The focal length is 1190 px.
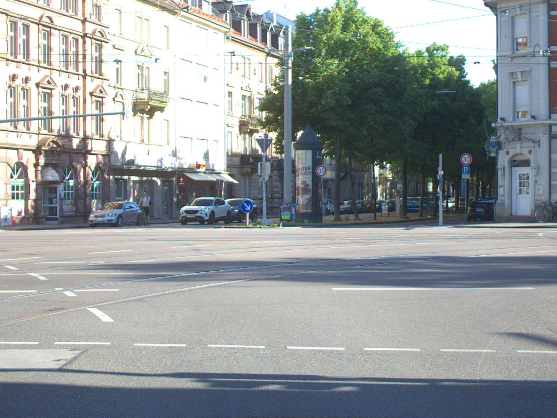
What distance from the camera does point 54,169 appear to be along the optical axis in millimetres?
68433

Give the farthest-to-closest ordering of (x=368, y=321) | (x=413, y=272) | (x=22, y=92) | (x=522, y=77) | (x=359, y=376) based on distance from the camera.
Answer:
(x=22, y=92)
(x=522, y=77)
(x=413, y=272)
(x=368, y=321)
(x=359, y=376)

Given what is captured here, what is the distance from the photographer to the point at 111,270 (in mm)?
20291

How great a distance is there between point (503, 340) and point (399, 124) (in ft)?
190

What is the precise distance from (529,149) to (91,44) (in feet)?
94.6

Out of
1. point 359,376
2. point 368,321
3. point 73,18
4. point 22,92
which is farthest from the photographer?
point 73,18

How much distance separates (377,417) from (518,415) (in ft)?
3.20

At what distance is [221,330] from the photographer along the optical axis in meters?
12.2

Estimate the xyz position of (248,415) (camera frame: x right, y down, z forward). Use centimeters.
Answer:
(-20, 135, 782)

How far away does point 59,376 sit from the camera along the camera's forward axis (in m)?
9.03

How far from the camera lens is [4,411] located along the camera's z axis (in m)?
7.73

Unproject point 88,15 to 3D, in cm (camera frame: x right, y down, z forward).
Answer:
(-1152, -1169, 7243)

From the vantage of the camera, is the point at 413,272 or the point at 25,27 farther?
the point at 25,27

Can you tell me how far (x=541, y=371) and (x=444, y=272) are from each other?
10176 millimetres

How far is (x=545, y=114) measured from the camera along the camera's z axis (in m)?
57.6

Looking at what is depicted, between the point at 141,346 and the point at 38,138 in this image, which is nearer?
the point at 141,346

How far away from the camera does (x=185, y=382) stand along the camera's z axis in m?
8.97

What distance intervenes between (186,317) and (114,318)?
791 mm

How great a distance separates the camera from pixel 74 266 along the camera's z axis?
21512 mm

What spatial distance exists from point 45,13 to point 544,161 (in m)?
29.3

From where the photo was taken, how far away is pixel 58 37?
228 feet

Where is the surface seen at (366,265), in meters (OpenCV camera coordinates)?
(1.58, 1.03, 21.60)

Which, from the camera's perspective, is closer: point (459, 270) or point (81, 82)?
point (459, 270)
